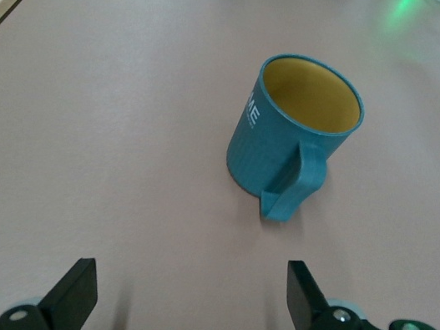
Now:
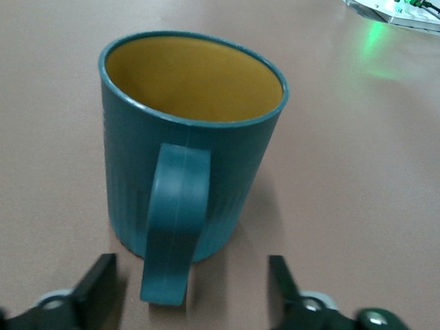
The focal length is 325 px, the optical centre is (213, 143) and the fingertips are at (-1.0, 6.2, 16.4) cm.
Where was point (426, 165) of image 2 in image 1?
[431, 142]
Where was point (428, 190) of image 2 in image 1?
[429, 160]
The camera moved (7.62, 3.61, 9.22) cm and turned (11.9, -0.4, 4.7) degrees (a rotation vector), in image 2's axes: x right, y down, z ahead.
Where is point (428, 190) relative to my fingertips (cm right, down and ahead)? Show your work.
Match in image 1: (429, 160)
Lens distortion: small
Corrected for the turn = (429, 160) rotated by (-11.9, 0.4, -4.7) degrees = (442, 211)
Disparity in y = 211 - 190 = 21 px
Pixels from centre = 211 - 143 = 68 px
Depth = (focal length * move down - pixels from centre * move ahead) / disparity = (325 * 3.61 - 68 * 9.22) / 21 = (1173.25 - 626.96) / 21 = 546.29 / 21 = 26.0 cm
Right of the camera ~ 17.5 cm
Down from the camera ~ 3.8 cm
From the fingertips = (right, down, depth) - fingertips = (17.5, 3.8, 26.0) - (-1.0, 6.2, 16.4) = (18.5, -2.4, 9.6) cm
Between the fingers? no
